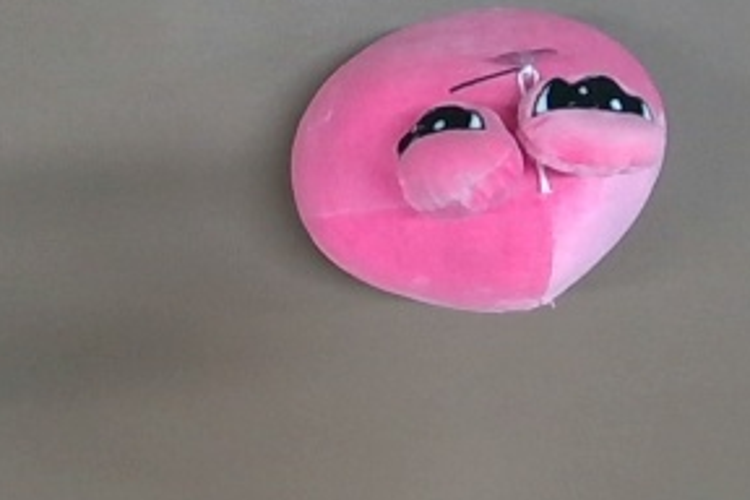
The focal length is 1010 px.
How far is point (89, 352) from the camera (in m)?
0.60
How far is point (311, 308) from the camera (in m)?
0.60
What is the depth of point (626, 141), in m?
0.39
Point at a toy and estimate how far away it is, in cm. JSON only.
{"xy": [477, 154], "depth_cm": 38.5}
